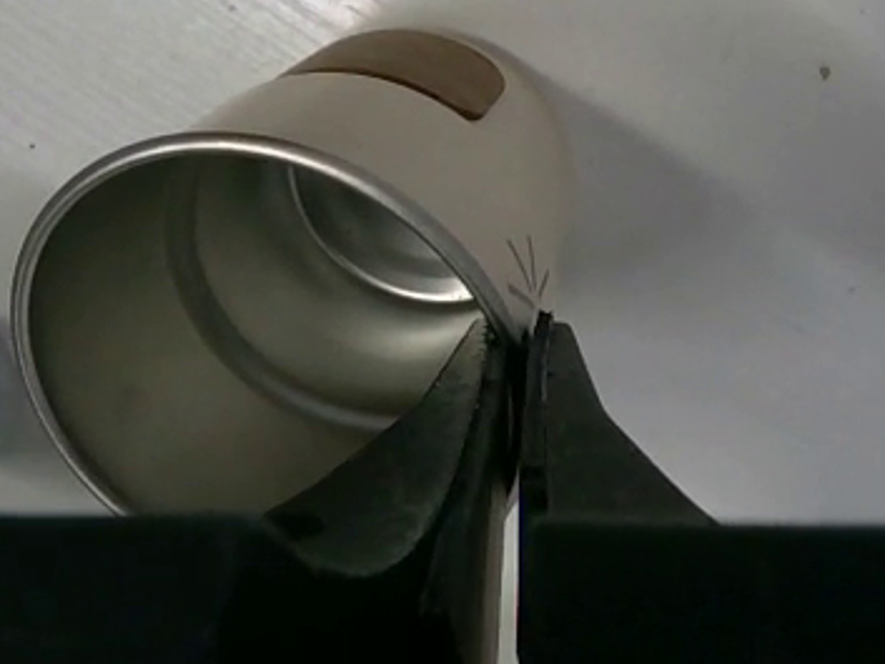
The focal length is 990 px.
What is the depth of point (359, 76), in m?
0.162
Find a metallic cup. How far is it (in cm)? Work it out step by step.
Position in the image: (256, 281)
Edge pixels: (36, 409), (563, 145)
Apparent span = √((563 - 36)² + (409 - 145)²) = 589 px
Actual span ≈ 10.3 cm
Distance from the camera = focal length × actual span / apparent span = 990 × 10.3 / 589 = 17.3 cm
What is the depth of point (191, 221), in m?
0.177
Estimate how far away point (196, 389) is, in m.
0.173
